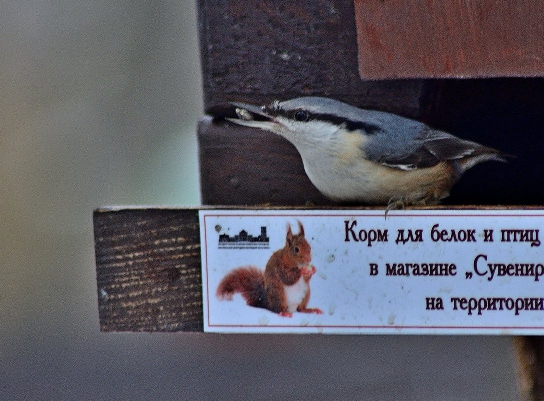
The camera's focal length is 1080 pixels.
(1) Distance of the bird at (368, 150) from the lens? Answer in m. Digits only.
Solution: 0.524
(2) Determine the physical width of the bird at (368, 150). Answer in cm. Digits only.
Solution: 4.6
